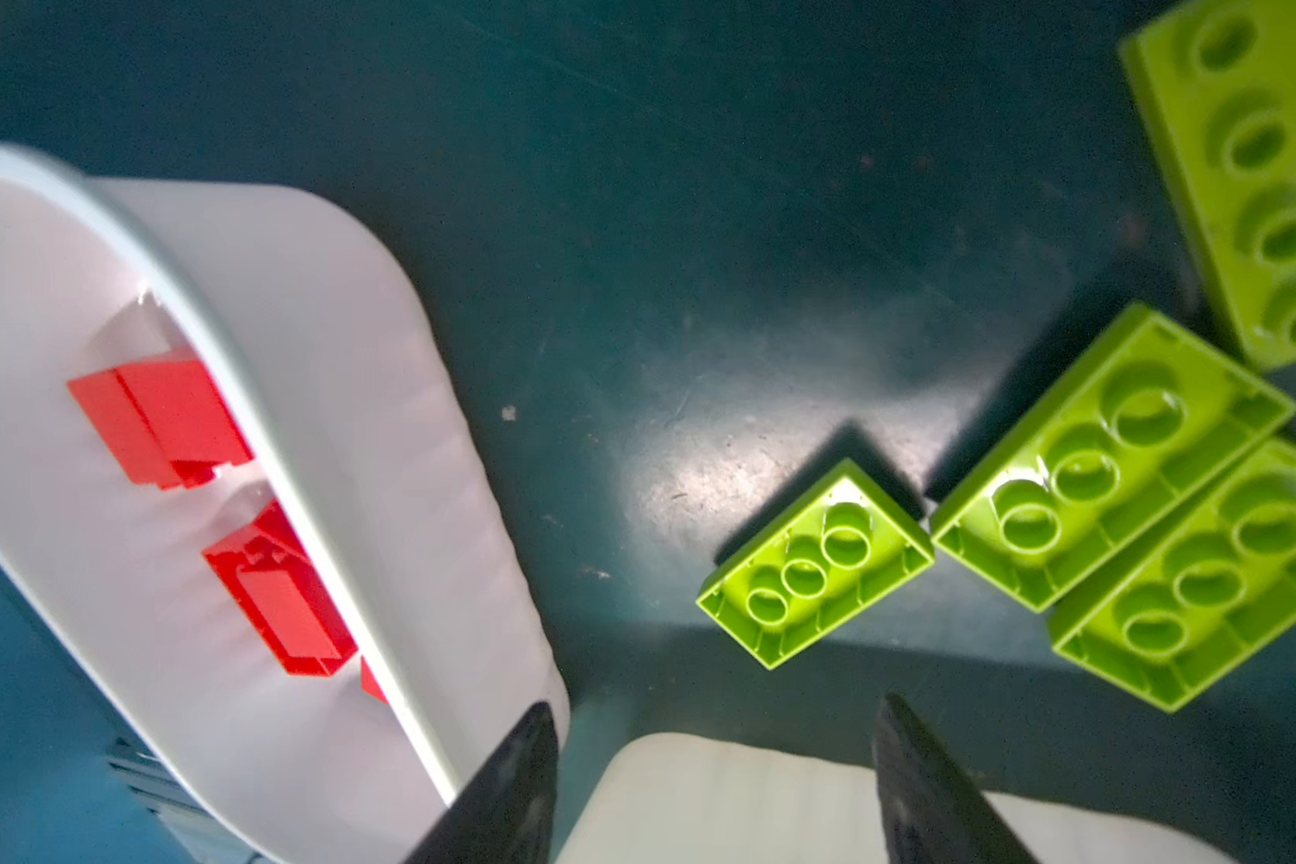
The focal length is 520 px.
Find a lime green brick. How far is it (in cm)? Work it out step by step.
Pixel: (843, 548)
Edges: (771, 522), (853, 616)
Size in the image = √((853 − 771)² + (616 − 522)²) = 125 px
True size ≈ 3.4 cm
Depth = focal length × true size ÷ size in the image = 520 × 3.4 ÷ 125 = 14.1 cm
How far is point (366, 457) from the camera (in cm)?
13.6
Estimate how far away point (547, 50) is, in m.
0.122
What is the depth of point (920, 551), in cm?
12.9
